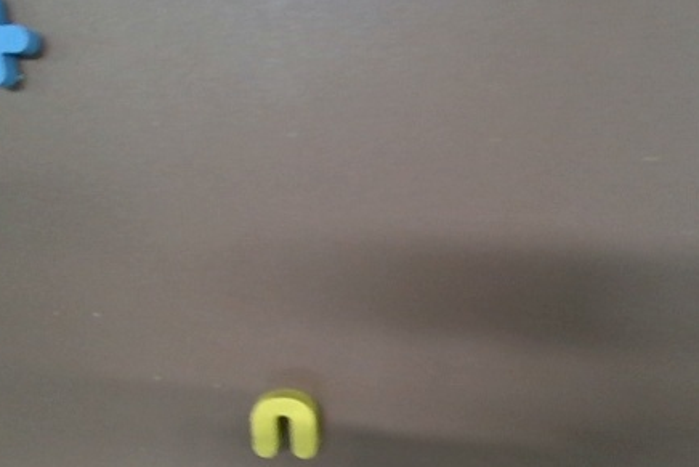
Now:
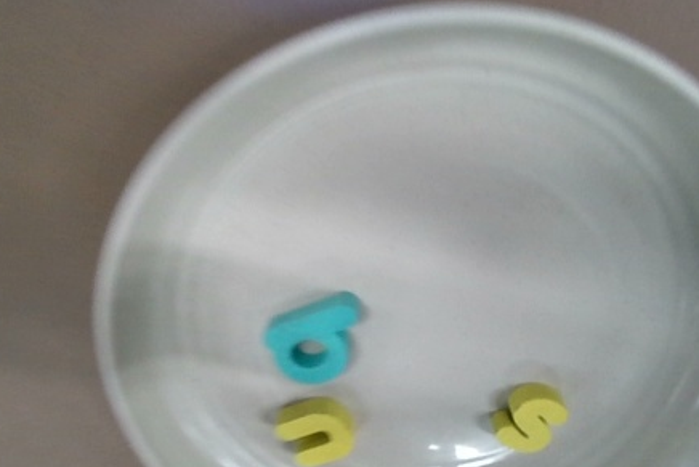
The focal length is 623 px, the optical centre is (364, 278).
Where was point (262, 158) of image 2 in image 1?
out of view
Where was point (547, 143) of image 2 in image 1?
out of view
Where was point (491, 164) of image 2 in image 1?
out of view
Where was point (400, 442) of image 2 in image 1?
out of view
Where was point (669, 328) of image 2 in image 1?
out of view
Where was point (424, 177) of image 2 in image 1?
out of view
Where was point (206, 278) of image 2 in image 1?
out of view
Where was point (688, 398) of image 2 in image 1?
out of view
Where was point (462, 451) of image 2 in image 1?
out of view
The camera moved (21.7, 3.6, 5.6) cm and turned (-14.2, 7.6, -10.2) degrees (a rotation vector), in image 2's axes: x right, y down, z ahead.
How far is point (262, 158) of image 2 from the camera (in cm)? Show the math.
In image 1: out of view, so can't triangulate
Depth ≈ 17.4 cm
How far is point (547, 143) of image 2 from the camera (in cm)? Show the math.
In image 1: out of view, so can't triangulate
Depth ≈ 17.1 cm
